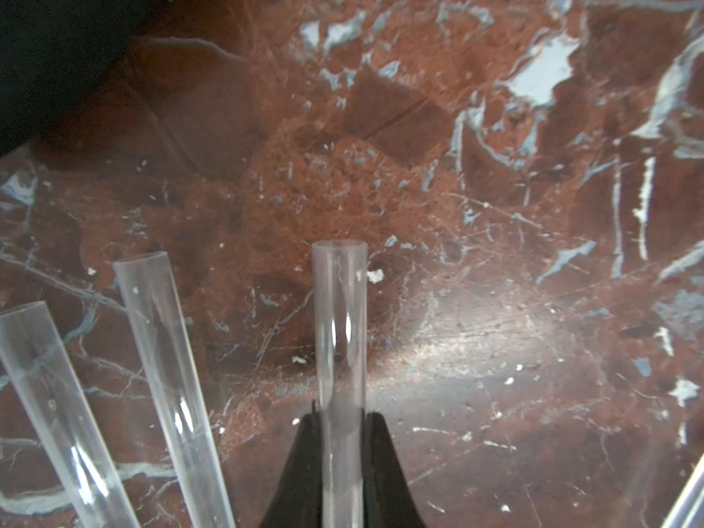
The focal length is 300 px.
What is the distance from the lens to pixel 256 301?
0.349 ft

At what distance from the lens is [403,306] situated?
0.353 feet

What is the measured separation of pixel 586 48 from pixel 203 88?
116 mm

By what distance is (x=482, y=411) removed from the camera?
0.387ft

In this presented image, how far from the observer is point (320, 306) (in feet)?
0.351

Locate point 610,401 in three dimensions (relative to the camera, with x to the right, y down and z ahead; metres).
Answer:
(0.100, 0.050, 0.117)

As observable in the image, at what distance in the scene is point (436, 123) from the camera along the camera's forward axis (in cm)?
9.4

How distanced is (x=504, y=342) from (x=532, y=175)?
5.6cm

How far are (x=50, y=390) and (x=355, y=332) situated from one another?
0.396 ft

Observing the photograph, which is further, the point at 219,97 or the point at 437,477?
the point at 437,477

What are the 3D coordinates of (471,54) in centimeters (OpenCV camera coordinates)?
(3.6, -5.9, 9.0)

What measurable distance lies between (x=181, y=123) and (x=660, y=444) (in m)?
0.211

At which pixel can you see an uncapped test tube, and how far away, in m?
(342, 328), 0.108 m

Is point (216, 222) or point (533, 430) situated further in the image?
point (533, 430)

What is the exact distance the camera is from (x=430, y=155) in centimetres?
9.6

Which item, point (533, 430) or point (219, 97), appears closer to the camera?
point (219, 97)

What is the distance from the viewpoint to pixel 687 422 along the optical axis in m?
0.120

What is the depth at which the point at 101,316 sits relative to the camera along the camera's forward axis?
0.107 meters
